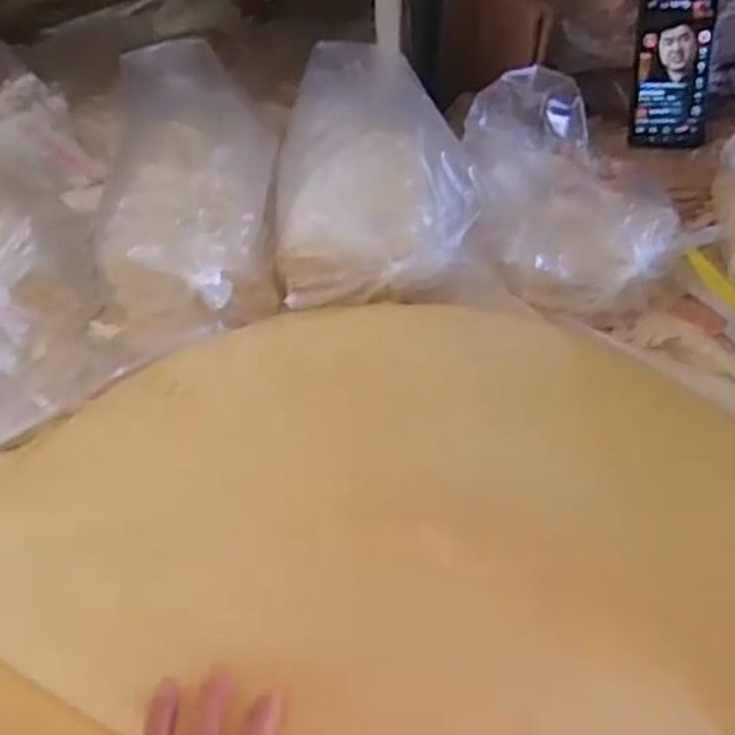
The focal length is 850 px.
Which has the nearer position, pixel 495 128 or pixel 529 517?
pixel 529 517

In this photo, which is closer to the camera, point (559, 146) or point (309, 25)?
point (559, 146)

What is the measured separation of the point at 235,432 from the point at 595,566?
0.267 meters

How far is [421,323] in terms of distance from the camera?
2.374 ft

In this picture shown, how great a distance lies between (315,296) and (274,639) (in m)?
0.329

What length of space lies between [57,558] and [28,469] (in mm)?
98

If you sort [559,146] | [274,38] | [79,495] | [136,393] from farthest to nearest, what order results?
[274,38], [559,146], [136,393], [79,495]

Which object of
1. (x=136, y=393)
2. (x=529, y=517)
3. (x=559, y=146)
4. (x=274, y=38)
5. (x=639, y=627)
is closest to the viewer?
(x=639, y=627)

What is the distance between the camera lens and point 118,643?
0.483m

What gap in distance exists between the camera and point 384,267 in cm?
71.2

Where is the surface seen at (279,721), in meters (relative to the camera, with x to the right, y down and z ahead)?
(-0.044, 0.177, 0.425)

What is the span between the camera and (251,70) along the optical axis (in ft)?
3.477

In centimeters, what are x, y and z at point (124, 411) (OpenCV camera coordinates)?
(-18.3, 3.3, 64.2)

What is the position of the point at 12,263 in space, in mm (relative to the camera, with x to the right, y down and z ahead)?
(-289, -85, 696)

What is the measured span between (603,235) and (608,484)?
9.43 inches

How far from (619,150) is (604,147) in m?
0.019

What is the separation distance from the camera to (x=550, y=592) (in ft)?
1.598

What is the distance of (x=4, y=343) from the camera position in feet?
2.309

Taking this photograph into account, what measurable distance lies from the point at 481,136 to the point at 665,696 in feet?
1.935

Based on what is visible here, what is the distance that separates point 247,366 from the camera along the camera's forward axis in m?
0.666

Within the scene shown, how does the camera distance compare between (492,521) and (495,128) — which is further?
(495,128)

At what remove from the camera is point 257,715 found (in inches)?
16.85

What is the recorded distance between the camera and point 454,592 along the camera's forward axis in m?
0.492
